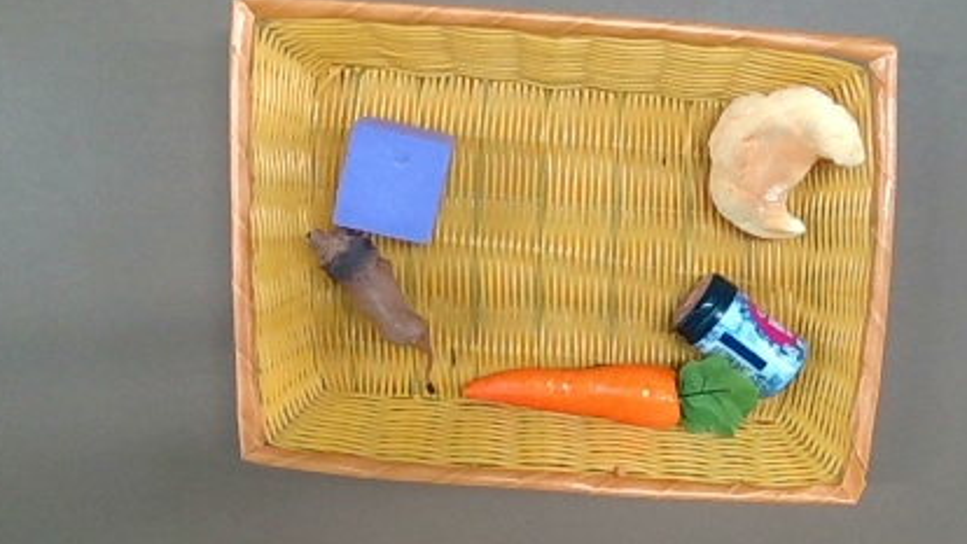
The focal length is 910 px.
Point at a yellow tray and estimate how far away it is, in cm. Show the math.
Pixel: (265, 239)
Edge pixels: (233, 231), (888, 273)
Apparent size = sqrt((888 - 233)^2 + (273 - 231)^2) = 656 px
Physical size ≈ 39.2 cm
Distance from the camera = focal length * physical size / apparent size = 910 * 39.2 / 656 = 54.4 cm
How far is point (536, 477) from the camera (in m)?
0.56
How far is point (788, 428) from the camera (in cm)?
60.1
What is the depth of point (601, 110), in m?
0.59
